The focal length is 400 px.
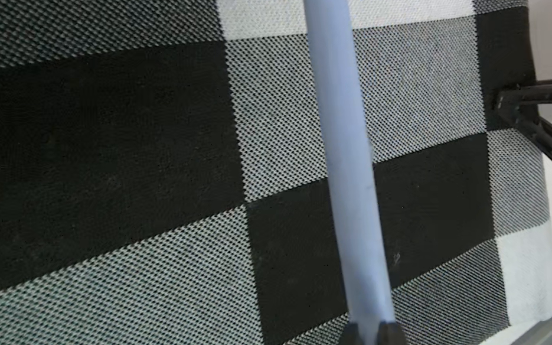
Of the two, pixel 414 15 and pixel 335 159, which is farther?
pixel 414 15

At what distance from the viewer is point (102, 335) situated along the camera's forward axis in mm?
195

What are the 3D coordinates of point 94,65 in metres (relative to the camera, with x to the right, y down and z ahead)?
(-0.069, -0.041, 0.176)

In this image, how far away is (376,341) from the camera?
89 millimetres

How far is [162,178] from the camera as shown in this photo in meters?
0.191

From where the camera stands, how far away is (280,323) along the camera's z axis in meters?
0.220

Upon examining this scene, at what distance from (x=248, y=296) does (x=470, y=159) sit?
156 mm

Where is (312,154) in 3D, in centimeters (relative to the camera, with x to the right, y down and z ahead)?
(2.0, -0.9, 21.0)

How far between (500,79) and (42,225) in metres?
0.256

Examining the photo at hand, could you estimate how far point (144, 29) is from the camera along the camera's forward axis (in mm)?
178

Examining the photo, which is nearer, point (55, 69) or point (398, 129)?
point (55, 69)

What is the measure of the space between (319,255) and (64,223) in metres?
0.113

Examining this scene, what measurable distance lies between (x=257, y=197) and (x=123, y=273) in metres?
0.061

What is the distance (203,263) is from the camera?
203 mm

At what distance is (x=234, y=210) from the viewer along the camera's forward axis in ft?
0.666

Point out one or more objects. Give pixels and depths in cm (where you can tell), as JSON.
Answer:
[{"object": "hanger", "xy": [330, 60]}, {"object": "scarf", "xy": [60, 74], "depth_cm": 17.3}]

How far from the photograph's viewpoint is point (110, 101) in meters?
0.180

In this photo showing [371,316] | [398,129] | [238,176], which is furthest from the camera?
[398,129]
